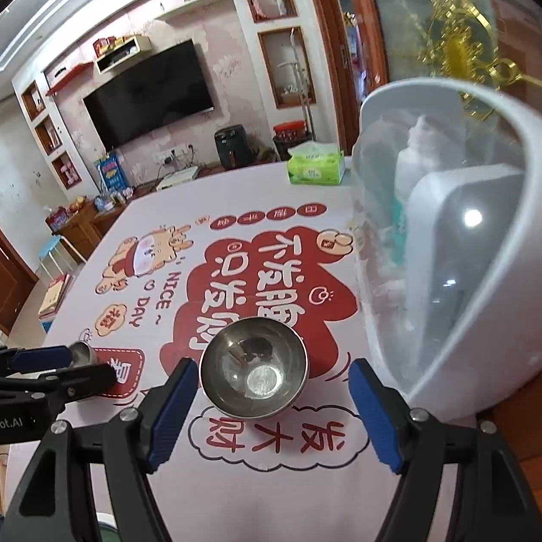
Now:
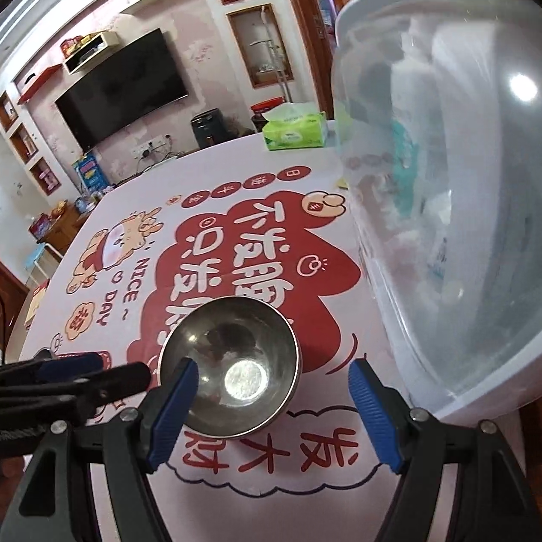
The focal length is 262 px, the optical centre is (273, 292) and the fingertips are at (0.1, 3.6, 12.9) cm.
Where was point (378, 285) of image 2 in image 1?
[367, 320]
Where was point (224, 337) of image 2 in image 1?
[250, 346]
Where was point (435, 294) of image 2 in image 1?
[406, 331]
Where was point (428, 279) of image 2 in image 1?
[402, 319]
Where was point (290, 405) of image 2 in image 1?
[296, 401]
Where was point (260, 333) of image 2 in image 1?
[278, 346]
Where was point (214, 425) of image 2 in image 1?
[240, 411]
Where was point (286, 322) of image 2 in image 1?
[299, 339]
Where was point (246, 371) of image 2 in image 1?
[264, 374]
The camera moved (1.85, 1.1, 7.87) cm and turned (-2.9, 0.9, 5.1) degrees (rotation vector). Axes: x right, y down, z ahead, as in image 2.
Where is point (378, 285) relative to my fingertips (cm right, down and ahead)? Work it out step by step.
Match in image 1: (367, 320)
Lens distortion: small
Corrected for the turn = (367, 320) rotated by (2.9, -0.9, -5.1) degrees = (364, 298)
Disparity in x = 364 - 378 = -14 px
Pixels from centre = 364 - 273 = 91 px
Depth = (focal length * move right - pixels from centre * move ahead) / disparity = (262 * 1.85 - 91 * 7.87) / (-14) = (484.7 - 716.17) / (-14) = -231.47 / (-14) = 16.5 cm
Right of the camera: about 7.0 cm
Down from the camera: about -0.5 cm
From the fingertips = (right, down, depth) - fingertips = (7.0, -0.5, 16.5) - (0.1, 3.6, 12.9) = (6.9, -4.1, 3.6) cm
If I closed now, would that point be between the fingertips? no
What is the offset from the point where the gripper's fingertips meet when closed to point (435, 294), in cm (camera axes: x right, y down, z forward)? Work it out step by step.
Match in image 1: (406, 331)
Lens distortion: too large to triangulate
Depth by eye: about 12.1 cm
Right of the camera: about 8.7 cm
Down from the camera: about 0.1 cm
From the fingertips = (right, down, depth) - fingertips = (8.7, 0.1, 12.1) - (0.1, 3.6, 12.9) = (8.6, -3.5, -0.8) cm
If I closed now, would that point be between the fingertips? no
